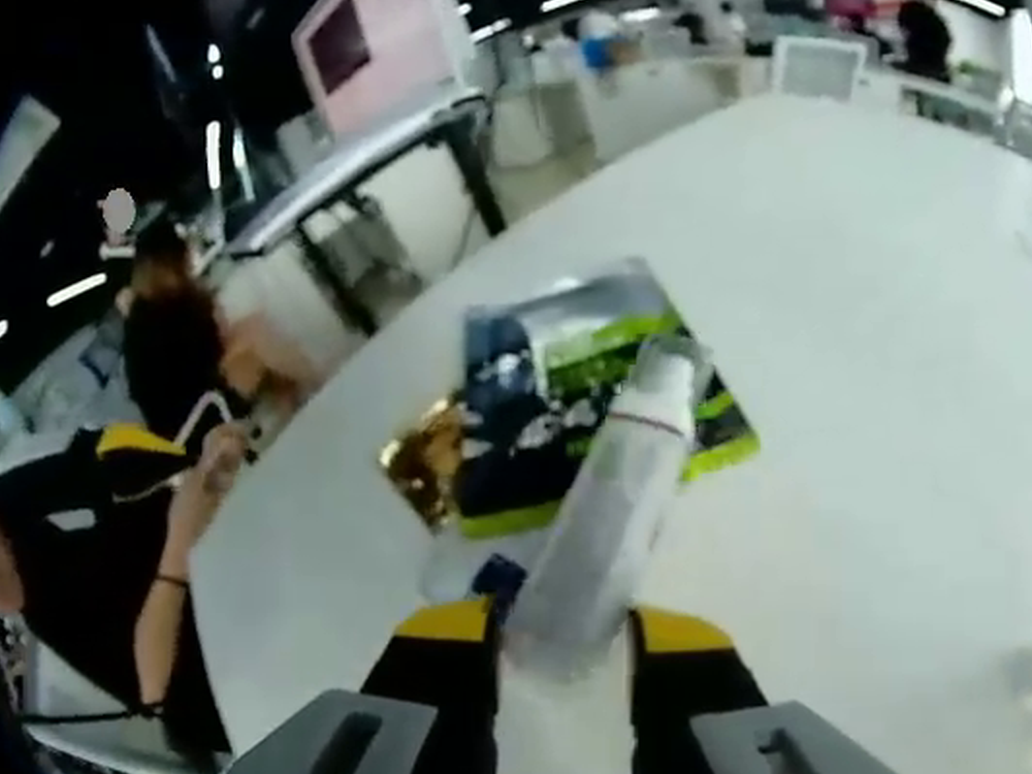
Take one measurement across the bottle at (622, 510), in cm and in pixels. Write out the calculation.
True span ~ 2.8 cm
Edge pixels: (573, 486), (658, 528)
Span in pixels = sqrt((658 - 573)**2 + (528 - 486)**2) = 95 px
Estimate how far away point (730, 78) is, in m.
1.519
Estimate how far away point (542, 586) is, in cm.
10.7
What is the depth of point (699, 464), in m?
0.147
